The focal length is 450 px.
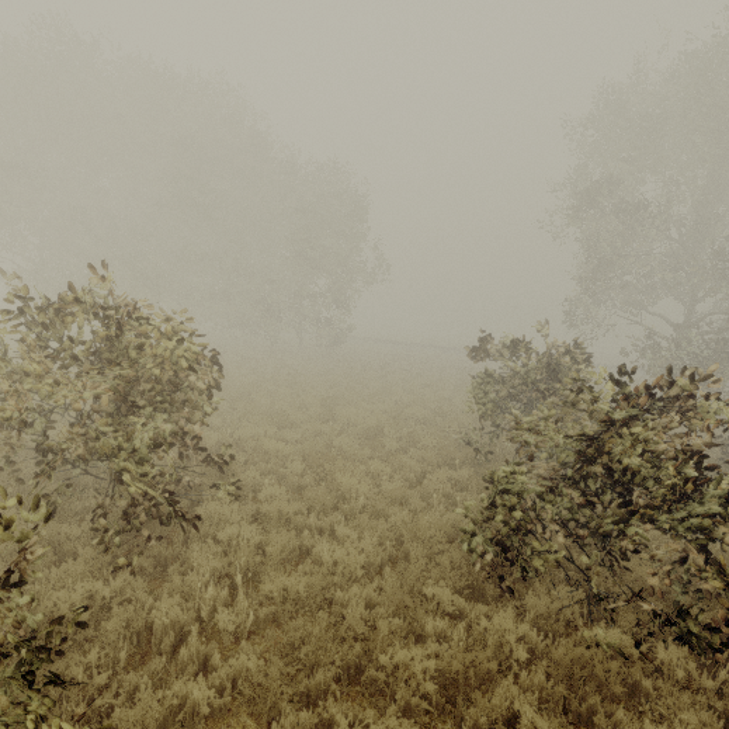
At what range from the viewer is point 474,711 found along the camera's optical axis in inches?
161

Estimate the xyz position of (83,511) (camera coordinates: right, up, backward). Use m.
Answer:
(-4.59, -2.41, -6.91)

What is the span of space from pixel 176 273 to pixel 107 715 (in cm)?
2737

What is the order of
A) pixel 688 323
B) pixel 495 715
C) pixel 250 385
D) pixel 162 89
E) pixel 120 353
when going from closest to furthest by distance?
1. pixel 495 715
2. pixel 120 353
3. pixel 250 385
4. pixel 688 323
5. pixel 162 89

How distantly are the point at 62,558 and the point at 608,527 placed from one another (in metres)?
6.82

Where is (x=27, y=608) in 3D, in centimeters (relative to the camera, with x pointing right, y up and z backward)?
(-290, -210, -357)

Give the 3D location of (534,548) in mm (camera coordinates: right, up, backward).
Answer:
(2301, -2535, -6248)

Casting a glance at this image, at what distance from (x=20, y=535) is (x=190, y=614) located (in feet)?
8.09

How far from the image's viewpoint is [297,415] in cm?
1275

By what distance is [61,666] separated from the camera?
3.47 meters

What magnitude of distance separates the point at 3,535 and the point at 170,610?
242 cm

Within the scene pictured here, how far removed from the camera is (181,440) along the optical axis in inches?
290

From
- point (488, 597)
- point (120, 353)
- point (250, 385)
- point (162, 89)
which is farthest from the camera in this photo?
point (162, 89)

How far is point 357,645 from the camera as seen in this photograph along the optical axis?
168 inches

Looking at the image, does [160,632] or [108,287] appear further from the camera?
[108,287]

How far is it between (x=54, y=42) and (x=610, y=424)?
106 ft

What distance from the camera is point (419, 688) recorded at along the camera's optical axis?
171 inches

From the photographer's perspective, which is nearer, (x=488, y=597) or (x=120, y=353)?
(x=120, y=353)

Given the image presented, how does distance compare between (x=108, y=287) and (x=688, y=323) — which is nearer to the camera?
(x=108, y=287)

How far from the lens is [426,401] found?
681 inches

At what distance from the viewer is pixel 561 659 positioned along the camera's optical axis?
474 centimetres

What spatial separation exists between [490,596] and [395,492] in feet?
8.63
